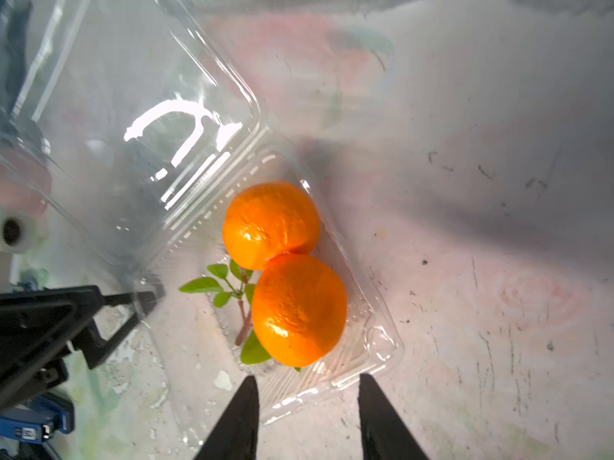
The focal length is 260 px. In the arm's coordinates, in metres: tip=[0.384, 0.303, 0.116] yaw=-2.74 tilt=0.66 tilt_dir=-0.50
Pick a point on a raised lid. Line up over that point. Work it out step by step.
Raised lid: at (152, 120)
Where the gripper would land: (362, 318)
Offset right in the image ~ -0.225 m
Offset up in the image ~ 0.176 m
Image right, in the arm's axes = (cos(yaw), sin(yaw)) = (cos(-2.74), sin(-2.74)) = (-0.920, -0.391)
Image up, in the arm's axes = (-sin(yaw), cos(yaw)) = (0.391, -0.920)
Move = offset right * image right + offset up * image up = -0.225 * (-0.920, -0.391) + 0.176 * (0.391, -0.920) = (0.276, -0.074) m
Goal = tip + move = (0.384, 0.303) + (0.276, -0.074) = (0.660, 0.229) m
Distance to move = sqrt(0.276**2 + (-0.074)**2) = 0.286 m
Lined up before the move (within 0.02 m)? 0.286 >= 0.02, so no
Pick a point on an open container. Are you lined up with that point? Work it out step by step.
Open container: at (379, 343)
Where the gripper would land: (362, 318)
Offset right in the image ~ 0.012 m
Offset up in the image ~ -0.015 m
Image right, in the arm's axes = (cos(yaw), sin(yaw)) = (cos(-2.74), sin(-2.74)) = (-0.920, -0.391)
Image up, in the arm's axes = (-sin(yaw), cos(yaw)) = (0.391, -0.920)
Move = offset right * image right + offset up * image up = 0.012 * (-0.920, -0.391) + (-0.015) * (0.391, -0.920) = (-0.017, 0.009) m
Goal = tip + move = (0.384, 0.303) + (-0.017, 0.009) = (0.367, 0.312) m
Distance to move = sqrt((-0.017)**2 + 0.009**2) = 0.019 m
Lined up (within 0.02 m)? 0.019 < 0.02, so yes
